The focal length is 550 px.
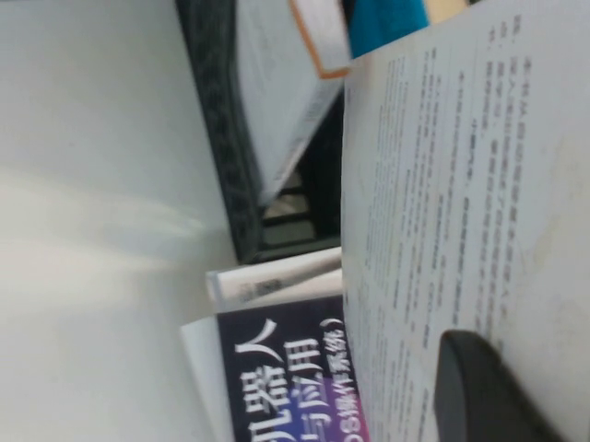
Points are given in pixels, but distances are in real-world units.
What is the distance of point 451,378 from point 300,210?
0.415m

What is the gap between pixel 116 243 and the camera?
47.5 cm

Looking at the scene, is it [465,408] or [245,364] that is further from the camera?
[245,364]

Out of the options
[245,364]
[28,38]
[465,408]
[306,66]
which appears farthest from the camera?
[28,38]

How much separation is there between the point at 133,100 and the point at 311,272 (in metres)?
0.232

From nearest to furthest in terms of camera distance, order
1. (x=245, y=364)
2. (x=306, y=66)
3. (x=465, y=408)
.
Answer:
(x=465, y=408), (x=306, y=66), (x=245, y=364)

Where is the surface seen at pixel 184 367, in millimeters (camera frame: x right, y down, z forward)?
(-88, 116, 463)

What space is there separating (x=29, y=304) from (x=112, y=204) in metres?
0.103

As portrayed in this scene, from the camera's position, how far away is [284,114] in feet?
1.054

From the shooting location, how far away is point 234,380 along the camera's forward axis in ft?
1.240

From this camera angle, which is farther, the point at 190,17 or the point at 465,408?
the point at 190,17

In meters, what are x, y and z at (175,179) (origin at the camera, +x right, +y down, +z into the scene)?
(-0.105, -0.045, 0.506)

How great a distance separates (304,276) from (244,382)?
101 millimetres

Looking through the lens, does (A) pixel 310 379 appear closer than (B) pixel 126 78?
Yes

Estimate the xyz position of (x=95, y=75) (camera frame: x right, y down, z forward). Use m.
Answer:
(-0.178, -0.139, 0.510)

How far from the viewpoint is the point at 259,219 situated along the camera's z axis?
0.404 m

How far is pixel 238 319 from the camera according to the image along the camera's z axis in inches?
15.33

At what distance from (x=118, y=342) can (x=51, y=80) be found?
9.40 inches

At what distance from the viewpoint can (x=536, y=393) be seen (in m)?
0.089

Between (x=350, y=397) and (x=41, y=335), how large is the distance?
0.801 ft

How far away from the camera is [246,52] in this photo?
369 millimetres

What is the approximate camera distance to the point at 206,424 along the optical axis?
45.6 cm

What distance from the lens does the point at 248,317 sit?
1.285 ft
